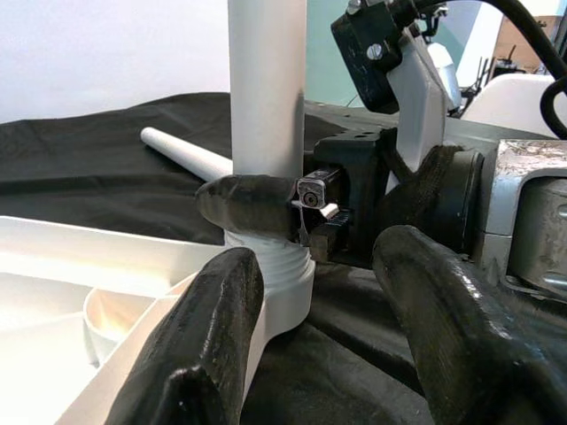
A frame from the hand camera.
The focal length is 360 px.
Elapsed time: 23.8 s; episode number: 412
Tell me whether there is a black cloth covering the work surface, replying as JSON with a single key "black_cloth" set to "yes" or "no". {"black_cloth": "yes"}
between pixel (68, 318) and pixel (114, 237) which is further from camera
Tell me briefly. Pixel (114, 237).
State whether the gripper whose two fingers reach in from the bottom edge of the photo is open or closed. The gripper is open, with its two fingers spread apart.
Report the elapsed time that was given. The elapsed time is 23.8 s.
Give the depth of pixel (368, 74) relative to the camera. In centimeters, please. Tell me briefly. Somewhere near 13.6 centimetres.
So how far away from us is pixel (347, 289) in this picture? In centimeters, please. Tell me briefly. Around 23.5 centimetres.
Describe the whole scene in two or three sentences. A white cylindrical leg stands upright in a round socket on a white piece, with screw threads visible near its base. A second robotic gripper with black fingers reaches in from the right to the leg, while two dark fingers of the near gripper rise from the bottom edge. Another white rod lies behind on a black cloth.
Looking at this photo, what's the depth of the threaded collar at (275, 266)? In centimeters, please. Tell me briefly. Maybe 17.2 centimetres.
